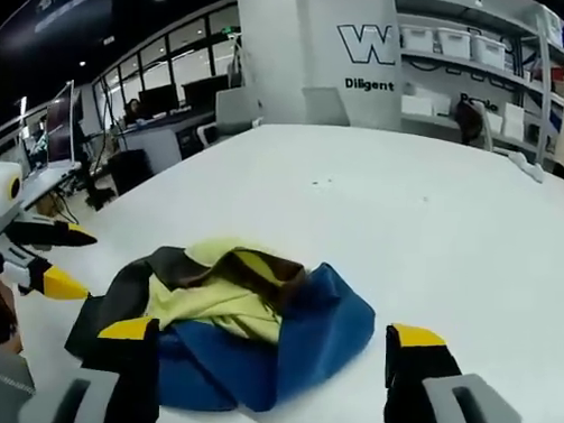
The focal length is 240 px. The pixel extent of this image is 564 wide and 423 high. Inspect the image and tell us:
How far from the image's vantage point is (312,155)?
64.0 cm

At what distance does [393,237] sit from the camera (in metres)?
0.316

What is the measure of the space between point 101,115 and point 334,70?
5729mm

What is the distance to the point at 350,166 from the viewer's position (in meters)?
0.554

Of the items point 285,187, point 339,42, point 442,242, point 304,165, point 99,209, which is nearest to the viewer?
point 442,242

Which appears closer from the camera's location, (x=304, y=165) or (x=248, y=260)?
(x=248, y=260)

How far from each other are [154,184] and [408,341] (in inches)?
25.86

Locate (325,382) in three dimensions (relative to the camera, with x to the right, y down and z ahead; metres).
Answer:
(0.039, 0.143, 0.159)

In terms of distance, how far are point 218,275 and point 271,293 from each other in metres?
0.055

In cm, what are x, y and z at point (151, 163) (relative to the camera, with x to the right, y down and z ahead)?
(-134.0, -51.1, 215.1)

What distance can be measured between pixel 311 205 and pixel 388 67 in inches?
94.73

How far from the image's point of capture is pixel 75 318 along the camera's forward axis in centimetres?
20.6

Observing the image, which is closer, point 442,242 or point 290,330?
point 290,330

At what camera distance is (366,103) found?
7.410 ft

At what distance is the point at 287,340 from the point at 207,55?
4045 millimetres

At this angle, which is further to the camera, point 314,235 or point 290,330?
point 314,235

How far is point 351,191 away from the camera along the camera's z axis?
1.459ft

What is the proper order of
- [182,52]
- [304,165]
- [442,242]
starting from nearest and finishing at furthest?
[442,242]
[304,165]
[182,52]

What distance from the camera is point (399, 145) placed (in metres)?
0.702

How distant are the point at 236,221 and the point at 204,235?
0.186 feet

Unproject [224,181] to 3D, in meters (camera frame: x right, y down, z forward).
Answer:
(-0.132, -0.071, 0.537)

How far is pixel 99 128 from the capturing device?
4.450 m

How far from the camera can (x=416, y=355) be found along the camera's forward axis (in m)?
0.069
